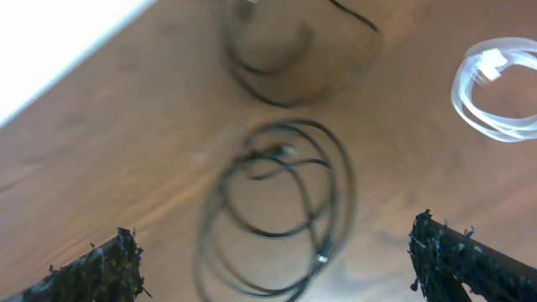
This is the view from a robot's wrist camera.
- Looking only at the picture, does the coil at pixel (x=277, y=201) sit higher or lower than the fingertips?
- Higher.
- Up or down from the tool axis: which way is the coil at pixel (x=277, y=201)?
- Down.
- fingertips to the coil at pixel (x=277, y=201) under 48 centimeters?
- Yes.
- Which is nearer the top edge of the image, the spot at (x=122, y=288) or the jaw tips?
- The jaw tips.
